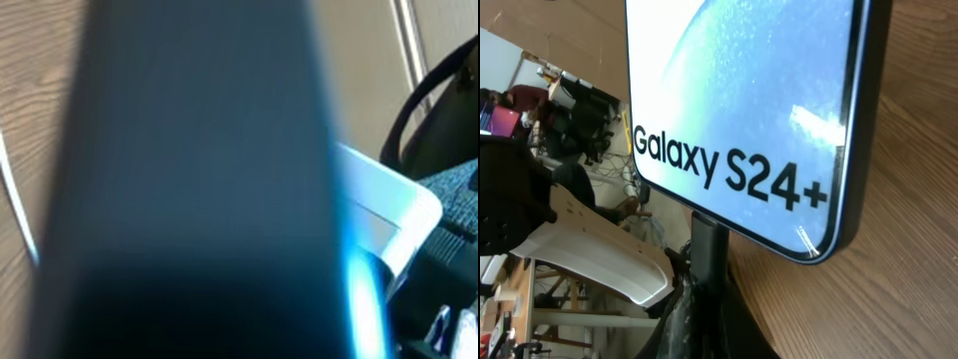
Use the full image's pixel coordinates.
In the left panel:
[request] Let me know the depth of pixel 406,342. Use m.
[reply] Approx. 0.206 m.
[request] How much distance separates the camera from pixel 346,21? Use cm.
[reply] Approx. 93.5 cm.
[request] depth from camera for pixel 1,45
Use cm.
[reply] Approx. 71.0 cm.
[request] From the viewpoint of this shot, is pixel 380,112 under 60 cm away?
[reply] No.
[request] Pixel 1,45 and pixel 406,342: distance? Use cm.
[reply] Approx. 64.6 cm.
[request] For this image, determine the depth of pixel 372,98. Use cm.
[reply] Approx. 97.0 cm.
